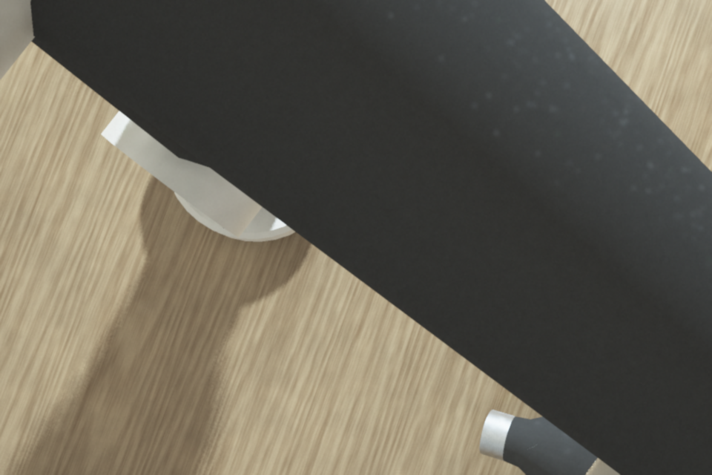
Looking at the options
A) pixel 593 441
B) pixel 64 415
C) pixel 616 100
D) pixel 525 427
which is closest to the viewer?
pixel 616 100

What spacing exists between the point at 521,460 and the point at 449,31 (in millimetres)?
454

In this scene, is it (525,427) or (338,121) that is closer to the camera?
(338,121)

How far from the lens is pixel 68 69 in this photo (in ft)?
0.900

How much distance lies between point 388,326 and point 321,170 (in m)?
0.480

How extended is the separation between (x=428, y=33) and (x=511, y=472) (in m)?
0.525

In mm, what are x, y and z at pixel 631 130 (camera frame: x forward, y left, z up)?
(180, -56, 22)

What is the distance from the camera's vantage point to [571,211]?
172 mm

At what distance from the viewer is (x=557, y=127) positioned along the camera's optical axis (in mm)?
167

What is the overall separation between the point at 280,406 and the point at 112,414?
0.120 m

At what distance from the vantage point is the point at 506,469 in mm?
629

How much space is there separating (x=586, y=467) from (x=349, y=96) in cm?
42.8

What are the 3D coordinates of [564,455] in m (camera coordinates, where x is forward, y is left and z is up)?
(0.538, -0.127, -0.133)

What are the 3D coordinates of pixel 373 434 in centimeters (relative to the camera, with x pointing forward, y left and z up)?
(63.1, -1.2, -14.0)

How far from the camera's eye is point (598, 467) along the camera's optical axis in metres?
0.257

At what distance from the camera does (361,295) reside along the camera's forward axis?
0.638m

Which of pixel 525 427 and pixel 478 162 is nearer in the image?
pixel 478 162

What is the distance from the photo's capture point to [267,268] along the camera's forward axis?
63.9 centimetres

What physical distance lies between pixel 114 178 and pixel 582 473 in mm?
379

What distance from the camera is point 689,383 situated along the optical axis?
193mm

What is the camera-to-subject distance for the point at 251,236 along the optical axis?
60.8cm

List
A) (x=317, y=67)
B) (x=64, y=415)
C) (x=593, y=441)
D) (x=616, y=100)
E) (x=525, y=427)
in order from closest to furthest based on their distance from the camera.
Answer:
1. (x=317, y=67)
2. (x=616, y=100)
3. (x=593, y=441)
4. (x=525, y=427)
5. (x=64, y=415)

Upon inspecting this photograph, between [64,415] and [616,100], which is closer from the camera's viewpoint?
[616,100]
